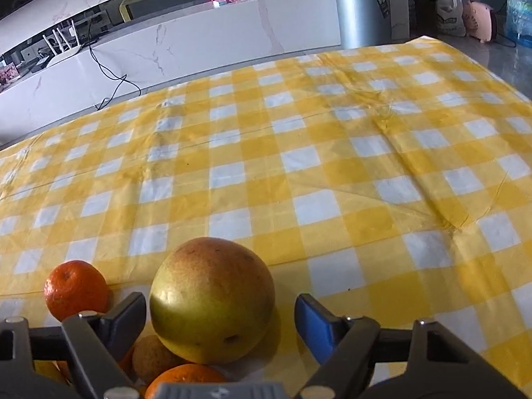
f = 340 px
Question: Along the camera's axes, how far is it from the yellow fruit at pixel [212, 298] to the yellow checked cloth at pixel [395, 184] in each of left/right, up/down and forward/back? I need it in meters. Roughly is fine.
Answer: Right by 0.13 metres, up by 0.06 metres and forward by 0.08 metres

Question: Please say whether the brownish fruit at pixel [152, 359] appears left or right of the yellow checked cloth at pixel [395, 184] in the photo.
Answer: Left

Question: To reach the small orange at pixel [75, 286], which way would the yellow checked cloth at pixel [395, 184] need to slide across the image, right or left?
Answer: Left

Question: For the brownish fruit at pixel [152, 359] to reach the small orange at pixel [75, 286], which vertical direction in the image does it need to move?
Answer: Up

